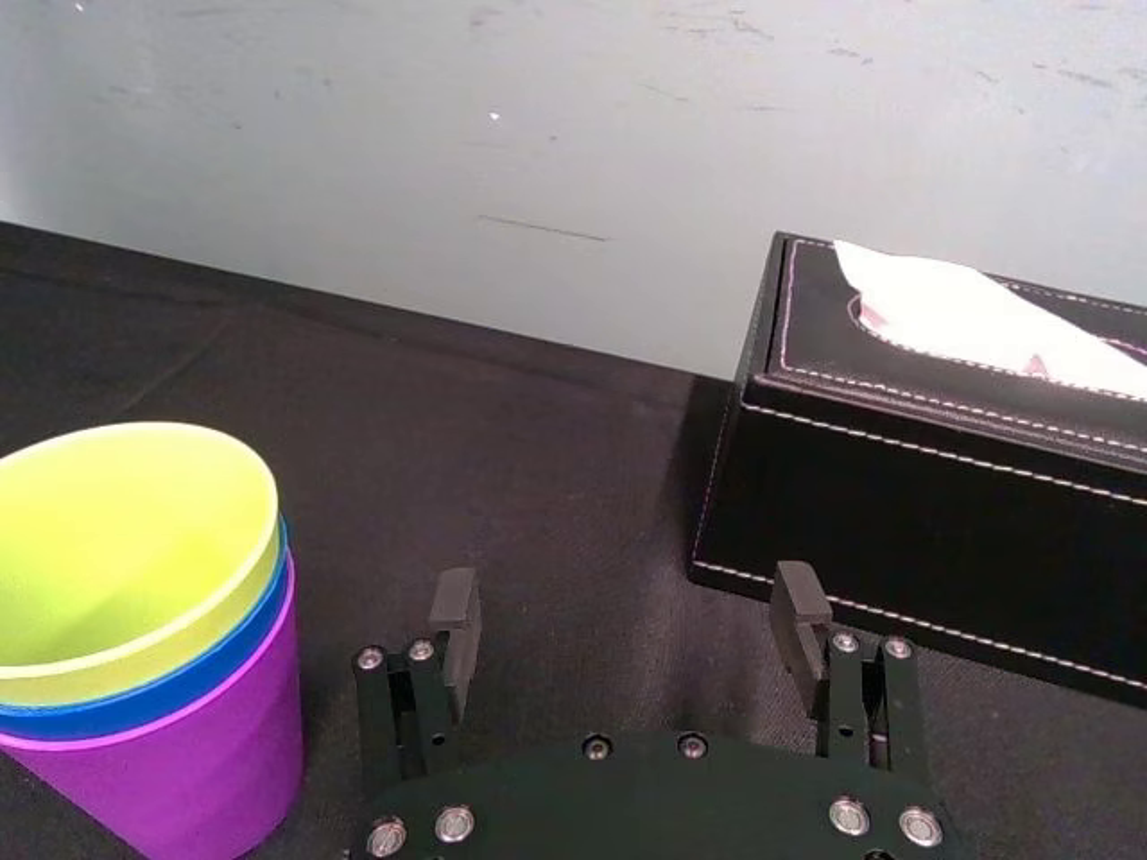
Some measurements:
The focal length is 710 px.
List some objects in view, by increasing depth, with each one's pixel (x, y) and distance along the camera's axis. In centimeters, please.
- purple plastic cup: [212, 778], 14.8 cm
- yellow plastic cup: [129, 550], 17.1 cm
- black leather tissue box: [981, 513], 21.7 cm
- white tissue: [940, 309], 24.1 cm

